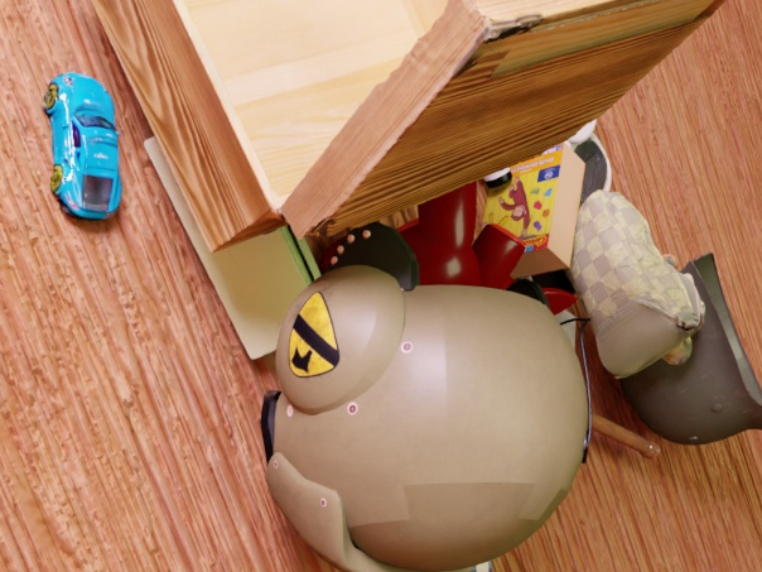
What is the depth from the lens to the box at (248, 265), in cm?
90.5
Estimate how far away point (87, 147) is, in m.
0.79
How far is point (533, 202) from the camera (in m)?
1.16
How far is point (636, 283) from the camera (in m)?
1.11
